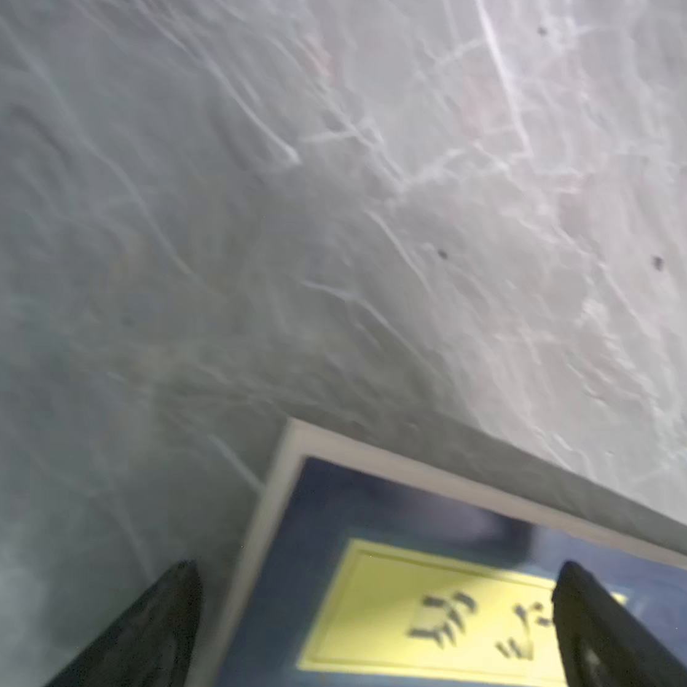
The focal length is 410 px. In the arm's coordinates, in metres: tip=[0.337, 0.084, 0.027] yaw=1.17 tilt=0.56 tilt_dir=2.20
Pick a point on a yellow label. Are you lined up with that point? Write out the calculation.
Yellow label: pixel (418, 614)
Spot straight below the gripper: (376, 590)
Gap right in the image ≈ 0.010 m
Gap up in the image ≈ -0.006 m
Image right, in the arm's axes = (cos(yaw), sin(yaw)) = (cos(1.17), sin(1.17)) = (0.390, 0.921)
Image up, in the arm's axes = (-sin(yaw), cos(yaw)) = (-0.921, 0.390)
Move = gap right · image right + gap up · image up = 0.010 · (0.390, 0.921) + (-0.006) · (-0.921, 0.390) = (0.009, 0.007) m
Target = tip + move = (0.337, 0.084) + (0.009, 0.007) = (0.346, 0.091) m
Distance to move = √(0.009² + 0.007²) = 0.011 m
Lined up (within 0.02 m)? 0.011 < 0.02, so yes
